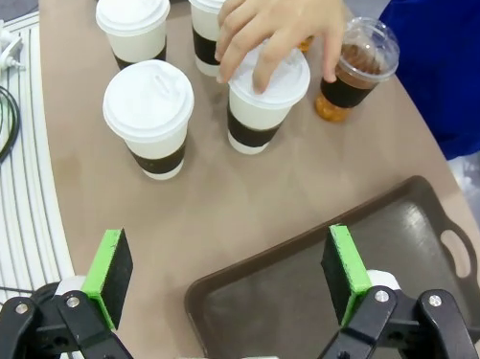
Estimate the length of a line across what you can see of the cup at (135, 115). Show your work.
True size ≈ 8.4 cm
Endpoints: (102, 110), (187, 125)
Size in the image = √((187 - 102)² + (125 - 110)²) = 86 px
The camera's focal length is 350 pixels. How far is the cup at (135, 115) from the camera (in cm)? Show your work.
Distance from the camera = focal length × true size / size in the image = 350 × 8.4 / 86 = 34.2 cm
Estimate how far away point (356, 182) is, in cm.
48.5
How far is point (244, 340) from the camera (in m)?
0.38
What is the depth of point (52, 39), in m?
0.55
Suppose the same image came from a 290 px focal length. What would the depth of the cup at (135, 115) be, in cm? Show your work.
Distance from the camera = focal length × true size / size in the image = 290 × 8.4 / 86 = 28.3 cm
